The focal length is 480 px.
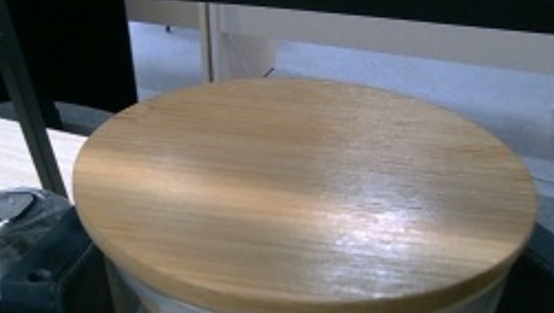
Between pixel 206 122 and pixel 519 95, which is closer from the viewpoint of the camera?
pixel 206 122

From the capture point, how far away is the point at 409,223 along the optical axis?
0.06 m

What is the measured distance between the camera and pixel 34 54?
137.6cm

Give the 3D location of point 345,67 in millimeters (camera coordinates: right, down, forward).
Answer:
(306, -403, 2239)

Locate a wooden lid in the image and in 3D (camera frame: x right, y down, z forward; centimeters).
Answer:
(305, 190), at (0.4, 0.4, 6.2)

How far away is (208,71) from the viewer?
166.7cm

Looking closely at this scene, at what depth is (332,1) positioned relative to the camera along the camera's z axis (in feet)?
0.59

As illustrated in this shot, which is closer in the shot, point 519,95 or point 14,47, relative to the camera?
point 14,47

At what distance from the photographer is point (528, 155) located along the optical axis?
1639 millimetres

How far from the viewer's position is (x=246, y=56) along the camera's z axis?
1847 millimetres

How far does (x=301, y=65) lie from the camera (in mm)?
2243

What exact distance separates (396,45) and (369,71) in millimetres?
763

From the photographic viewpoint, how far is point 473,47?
1377mm

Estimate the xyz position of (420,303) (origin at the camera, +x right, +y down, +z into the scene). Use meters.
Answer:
(0.015, 0.016, 0.051)

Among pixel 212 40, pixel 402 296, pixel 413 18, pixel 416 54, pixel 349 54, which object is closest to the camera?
pixel 402 296

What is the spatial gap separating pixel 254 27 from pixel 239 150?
155.0cm
